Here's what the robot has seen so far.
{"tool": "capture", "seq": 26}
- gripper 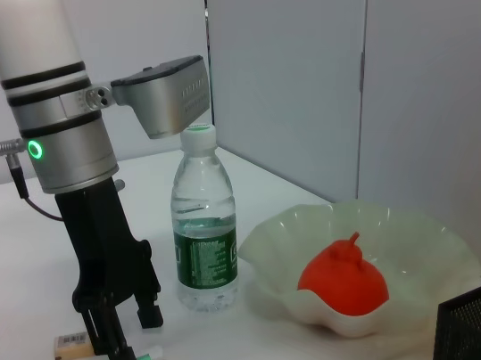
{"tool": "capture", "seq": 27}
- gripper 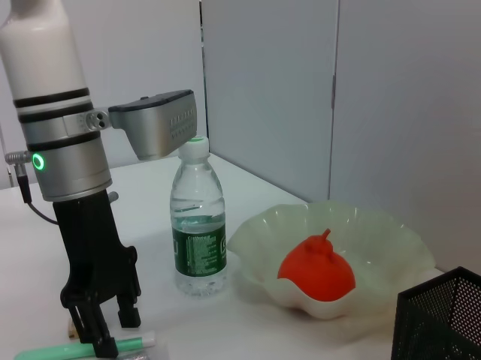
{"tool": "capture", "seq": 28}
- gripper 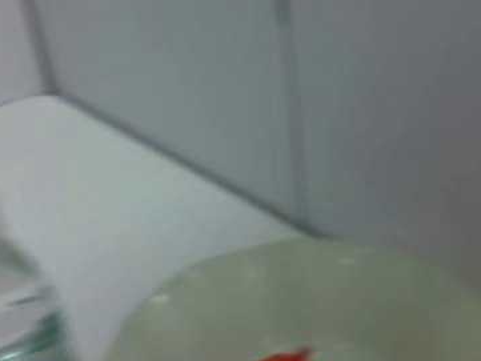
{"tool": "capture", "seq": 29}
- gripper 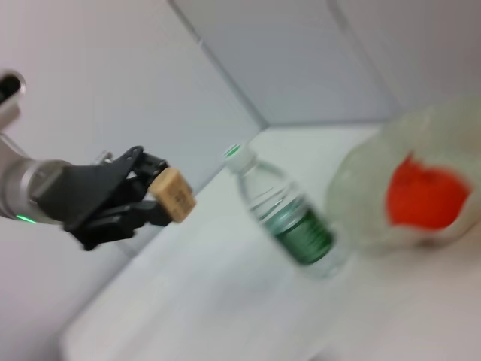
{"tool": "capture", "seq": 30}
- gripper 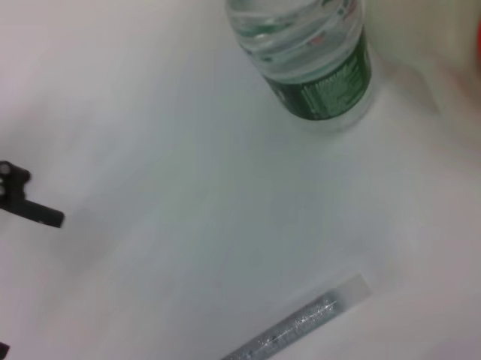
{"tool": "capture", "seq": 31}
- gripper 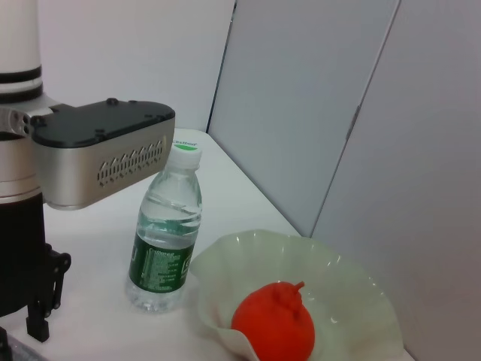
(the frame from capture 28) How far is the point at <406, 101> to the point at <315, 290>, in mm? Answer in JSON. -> {"result_mm": 128}
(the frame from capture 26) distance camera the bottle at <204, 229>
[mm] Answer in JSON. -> {"result_mm": 488}
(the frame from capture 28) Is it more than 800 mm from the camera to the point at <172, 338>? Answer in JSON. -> {"result": false}
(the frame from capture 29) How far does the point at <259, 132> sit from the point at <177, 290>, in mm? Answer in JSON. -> {"result_mm": 442}
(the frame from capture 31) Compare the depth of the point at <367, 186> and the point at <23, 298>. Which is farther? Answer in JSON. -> {"result": "point at <367, 186>"}
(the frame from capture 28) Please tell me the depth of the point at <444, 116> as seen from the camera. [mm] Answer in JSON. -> {"result_mm": 455}
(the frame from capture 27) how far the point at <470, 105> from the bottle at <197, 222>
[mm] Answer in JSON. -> {"result_mm": 310}
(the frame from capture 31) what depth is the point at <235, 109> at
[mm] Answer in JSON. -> {"result_mm": 874}
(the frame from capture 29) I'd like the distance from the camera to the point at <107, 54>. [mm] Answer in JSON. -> {"result_mm": 855}
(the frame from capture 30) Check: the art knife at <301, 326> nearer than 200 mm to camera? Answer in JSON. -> {"result": false}
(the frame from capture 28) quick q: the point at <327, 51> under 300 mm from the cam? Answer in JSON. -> {"result": false}
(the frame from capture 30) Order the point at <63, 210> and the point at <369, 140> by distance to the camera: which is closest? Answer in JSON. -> {"result": "point at <369, 140>"}
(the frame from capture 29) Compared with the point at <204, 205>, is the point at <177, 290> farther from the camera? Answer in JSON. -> {"result": false}
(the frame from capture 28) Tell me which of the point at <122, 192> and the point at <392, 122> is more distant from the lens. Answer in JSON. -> {"result": "point at <122, 192>"}
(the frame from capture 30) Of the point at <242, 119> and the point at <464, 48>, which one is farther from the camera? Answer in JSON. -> {"result": "point at <242, 119>"}
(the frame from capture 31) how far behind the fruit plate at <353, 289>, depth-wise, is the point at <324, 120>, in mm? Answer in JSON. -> {"result_mm": 123}
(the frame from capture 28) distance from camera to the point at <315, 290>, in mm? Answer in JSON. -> {"result_mm": 497}
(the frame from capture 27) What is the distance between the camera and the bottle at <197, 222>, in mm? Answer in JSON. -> {"result_mm": 480}
